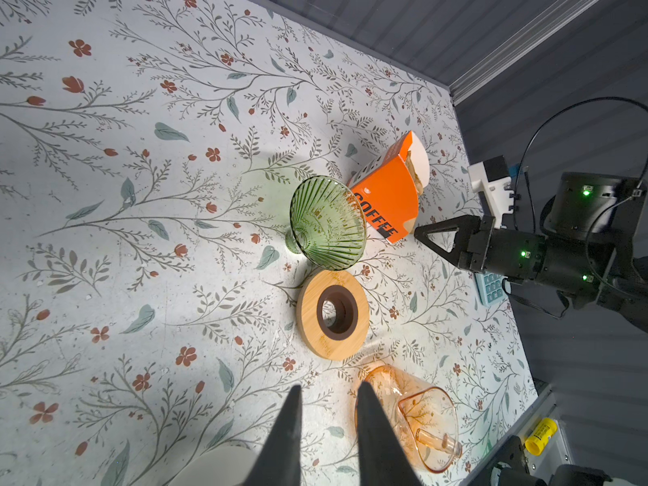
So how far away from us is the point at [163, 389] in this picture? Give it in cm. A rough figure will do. 24 cm.
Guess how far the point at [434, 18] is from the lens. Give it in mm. 536 mm.
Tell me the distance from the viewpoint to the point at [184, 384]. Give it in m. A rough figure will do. 0.25 m.
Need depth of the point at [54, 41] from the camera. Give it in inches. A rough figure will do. 10 in.
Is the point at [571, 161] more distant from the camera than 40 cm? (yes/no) Yes.
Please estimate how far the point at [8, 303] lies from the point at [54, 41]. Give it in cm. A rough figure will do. 22 cm.
